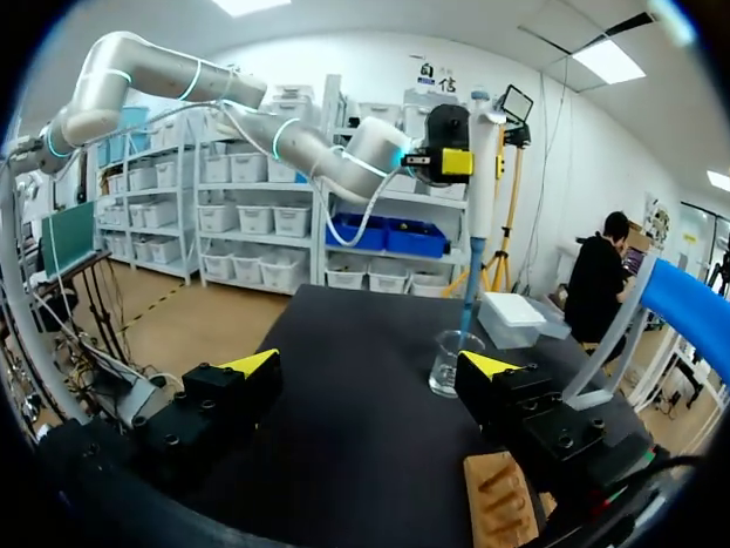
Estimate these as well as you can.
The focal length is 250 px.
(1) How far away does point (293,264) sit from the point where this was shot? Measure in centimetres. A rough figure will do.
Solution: 189
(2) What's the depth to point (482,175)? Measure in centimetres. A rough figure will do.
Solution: 19
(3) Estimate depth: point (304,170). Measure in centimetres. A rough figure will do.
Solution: 47
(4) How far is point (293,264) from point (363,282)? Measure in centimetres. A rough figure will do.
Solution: 57
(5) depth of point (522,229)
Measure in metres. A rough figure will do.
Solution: 2.09
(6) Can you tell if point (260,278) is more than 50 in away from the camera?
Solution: Yes.
